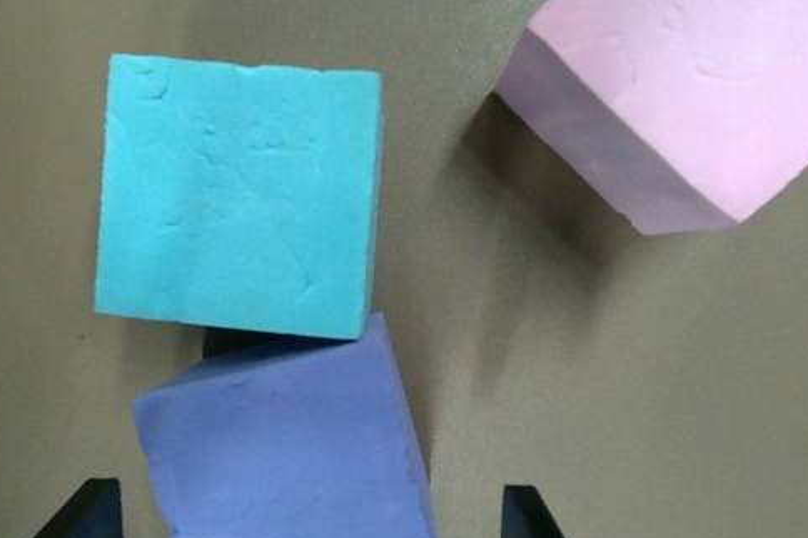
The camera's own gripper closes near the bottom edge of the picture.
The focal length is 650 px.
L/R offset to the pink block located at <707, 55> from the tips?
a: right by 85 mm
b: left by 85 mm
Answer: a
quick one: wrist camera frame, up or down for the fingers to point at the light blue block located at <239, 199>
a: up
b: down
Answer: a
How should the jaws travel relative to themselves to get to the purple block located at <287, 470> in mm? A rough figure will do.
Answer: Left by 5 mm, up by 19 mm, back by 17 mm
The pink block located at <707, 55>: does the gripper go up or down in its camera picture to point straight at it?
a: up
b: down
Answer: a
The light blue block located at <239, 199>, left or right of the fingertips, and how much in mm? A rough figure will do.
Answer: Left by 15 mm
